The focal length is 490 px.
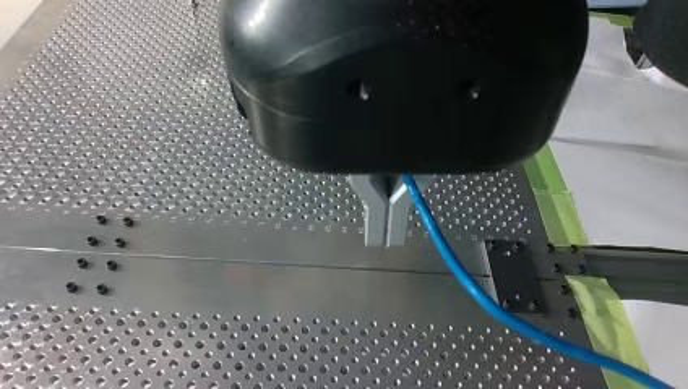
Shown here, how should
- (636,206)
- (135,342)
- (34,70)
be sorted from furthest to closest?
(34,70) → (636,206) → (135,342)

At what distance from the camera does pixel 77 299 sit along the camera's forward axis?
495 millimetres

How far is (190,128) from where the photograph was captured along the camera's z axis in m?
0.682

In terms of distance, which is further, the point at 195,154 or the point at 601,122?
the point at 601,122

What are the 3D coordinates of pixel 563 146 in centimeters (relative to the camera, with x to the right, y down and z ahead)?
(32.0, -9.5, 74.0)

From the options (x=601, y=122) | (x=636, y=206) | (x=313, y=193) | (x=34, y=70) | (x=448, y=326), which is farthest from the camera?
(x=601, y=122)

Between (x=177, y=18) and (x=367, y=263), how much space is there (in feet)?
1.958

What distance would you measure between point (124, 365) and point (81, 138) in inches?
13.24

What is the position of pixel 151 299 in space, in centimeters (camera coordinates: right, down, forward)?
(-20.1, 9.1, 50.4)

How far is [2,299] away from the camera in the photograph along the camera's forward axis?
1.598ft

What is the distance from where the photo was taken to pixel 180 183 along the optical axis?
611mm

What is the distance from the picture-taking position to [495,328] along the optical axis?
52.2cm

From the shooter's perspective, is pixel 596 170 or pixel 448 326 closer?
pixel 448 326

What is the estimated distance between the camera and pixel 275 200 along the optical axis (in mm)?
610

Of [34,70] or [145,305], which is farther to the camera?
[34,70]

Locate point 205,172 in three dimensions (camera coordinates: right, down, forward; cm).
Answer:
(-18.4, -4.7, 62.8)

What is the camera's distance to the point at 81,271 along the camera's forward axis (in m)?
0.517

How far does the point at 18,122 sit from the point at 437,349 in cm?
60.7

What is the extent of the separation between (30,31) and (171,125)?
340 millimetres

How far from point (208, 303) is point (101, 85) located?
41.5cm

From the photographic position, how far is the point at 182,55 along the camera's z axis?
31.29 inches

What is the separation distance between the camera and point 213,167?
0.636 m

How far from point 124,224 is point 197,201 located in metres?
0.084
